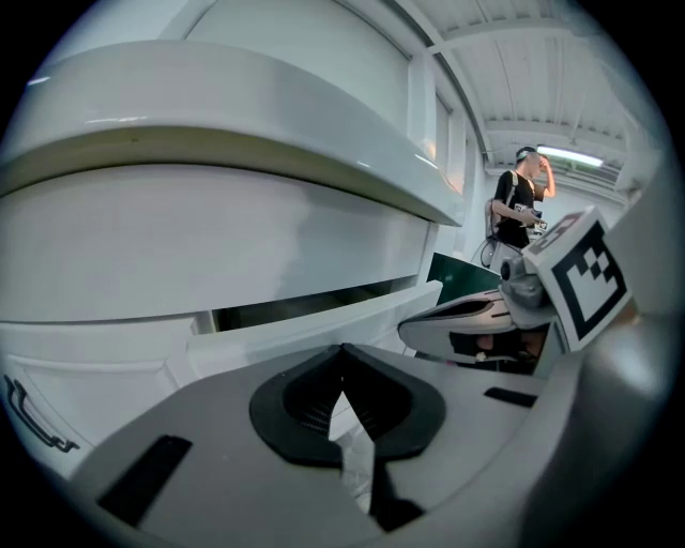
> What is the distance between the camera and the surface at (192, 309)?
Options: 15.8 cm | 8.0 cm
8.0 cm
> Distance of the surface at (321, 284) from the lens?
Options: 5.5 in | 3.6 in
5.5 in
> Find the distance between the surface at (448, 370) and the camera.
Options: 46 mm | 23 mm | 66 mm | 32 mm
66 mm
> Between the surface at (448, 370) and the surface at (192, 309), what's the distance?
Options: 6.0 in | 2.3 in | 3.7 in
6.0 in
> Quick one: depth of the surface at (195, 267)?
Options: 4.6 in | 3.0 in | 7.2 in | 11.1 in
3.0 in
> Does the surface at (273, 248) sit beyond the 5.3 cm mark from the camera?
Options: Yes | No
Yes
